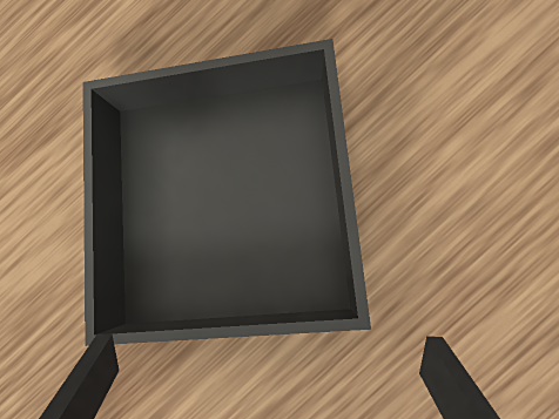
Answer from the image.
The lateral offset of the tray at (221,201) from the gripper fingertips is 1 inch to the left.
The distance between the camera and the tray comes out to 8 inches.
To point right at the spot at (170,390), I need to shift 2 inches to the left and 3 inches down.
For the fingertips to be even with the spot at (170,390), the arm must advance 2 inches.
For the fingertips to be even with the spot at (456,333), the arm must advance 2 inches.
